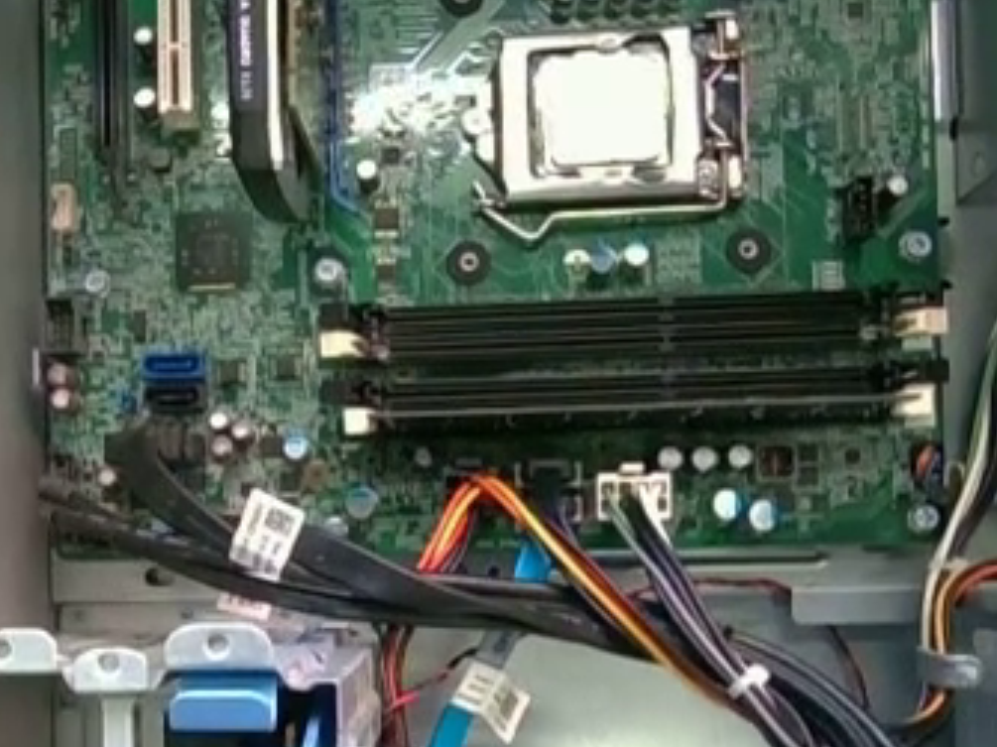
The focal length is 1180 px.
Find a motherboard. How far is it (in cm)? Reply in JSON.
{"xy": [486, 147], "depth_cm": 32.3}
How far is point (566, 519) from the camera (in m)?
0.311
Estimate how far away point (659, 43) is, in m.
0.317
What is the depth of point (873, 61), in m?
0.314
